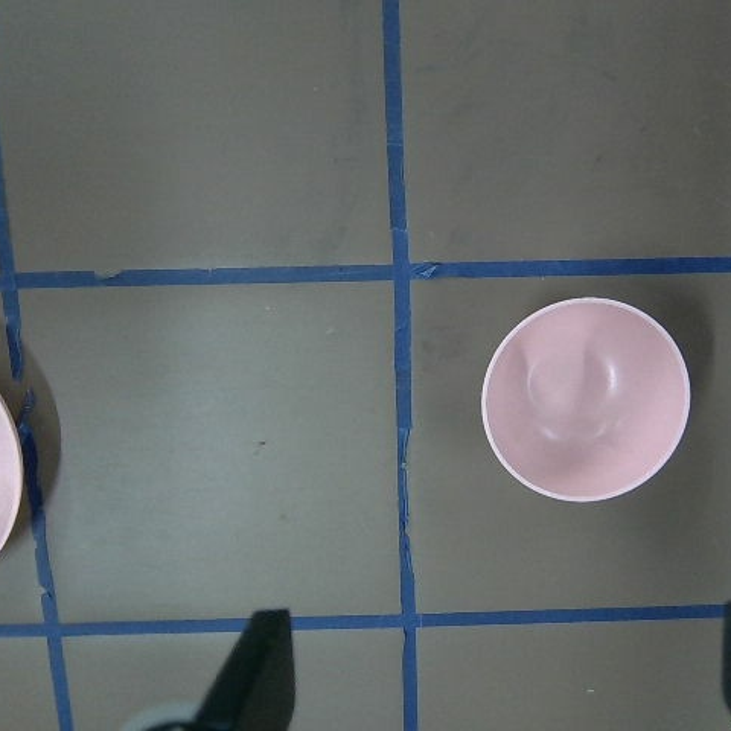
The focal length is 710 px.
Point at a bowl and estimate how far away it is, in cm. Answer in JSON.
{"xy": [587, 399], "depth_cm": 45.2}
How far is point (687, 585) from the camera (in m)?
0.484
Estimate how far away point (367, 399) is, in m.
0.454
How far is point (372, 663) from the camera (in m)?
0.489
